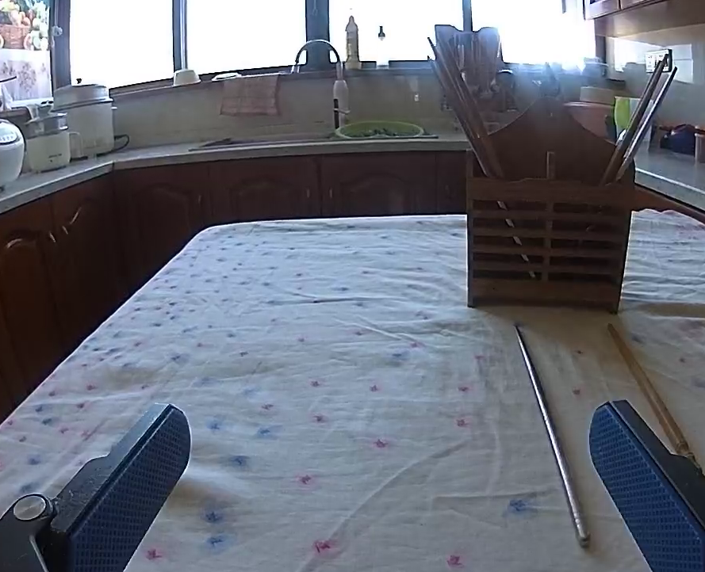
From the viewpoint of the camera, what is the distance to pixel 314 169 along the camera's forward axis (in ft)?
4.728

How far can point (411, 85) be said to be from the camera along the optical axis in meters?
1.824

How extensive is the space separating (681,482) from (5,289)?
1.262m

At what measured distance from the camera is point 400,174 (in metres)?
1.437

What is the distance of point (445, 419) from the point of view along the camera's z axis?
275 millimetres

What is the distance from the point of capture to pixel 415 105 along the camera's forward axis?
184.1 centimetres

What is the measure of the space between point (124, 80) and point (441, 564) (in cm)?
244.0

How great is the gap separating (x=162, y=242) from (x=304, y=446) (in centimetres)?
144.5

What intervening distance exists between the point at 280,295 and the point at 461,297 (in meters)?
0.171

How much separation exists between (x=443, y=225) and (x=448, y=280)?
20.3cm

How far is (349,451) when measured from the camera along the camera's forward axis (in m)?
0.253

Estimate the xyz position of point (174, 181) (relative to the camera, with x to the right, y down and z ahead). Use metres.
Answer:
(-0.573, -0.326, 1.468)

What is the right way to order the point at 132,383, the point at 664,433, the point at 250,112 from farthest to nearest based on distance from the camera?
the point at 250,112 > the point at 132,383 > the point at 664,433

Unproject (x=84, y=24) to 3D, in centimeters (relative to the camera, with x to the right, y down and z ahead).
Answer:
(-136.5, -127.8, 192.2)

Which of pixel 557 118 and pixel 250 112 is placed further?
pixel 250 112

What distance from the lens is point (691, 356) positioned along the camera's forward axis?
305mm

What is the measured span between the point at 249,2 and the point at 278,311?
79.07 inches

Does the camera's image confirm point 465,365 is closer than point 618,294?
Yes

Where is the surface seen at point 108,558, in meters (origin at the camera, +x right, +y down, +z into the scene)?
(-0.044, 0.049, 0.070)

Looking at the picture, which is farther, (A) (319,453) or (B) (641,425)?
(A) (319,453)

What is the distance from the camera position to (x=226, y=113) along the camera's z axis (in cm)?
189.2

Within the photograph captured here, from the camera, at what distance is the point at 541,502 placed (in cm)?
20.5

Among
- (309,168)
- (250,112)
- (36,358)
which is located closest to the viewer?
(36,358)
